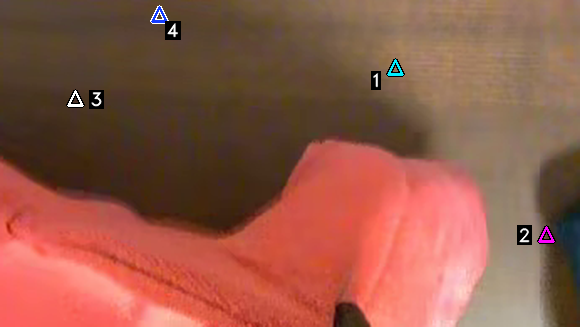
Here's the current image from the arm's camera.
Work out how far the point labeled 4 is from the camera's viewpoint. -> The point labeled 4 sits about 12.9 inches away.
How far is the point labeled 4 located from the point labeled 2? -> 10.1 inches
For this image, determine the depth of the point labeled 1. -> 12.1 inches from the camera.
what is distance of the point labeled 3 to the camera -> 13.2 inches from the camera.
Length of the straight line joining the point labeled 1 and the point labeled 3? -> Best guess: 7.5 inches.
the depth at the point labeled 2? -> The camera is 11.6 inches from the point labeled 2.
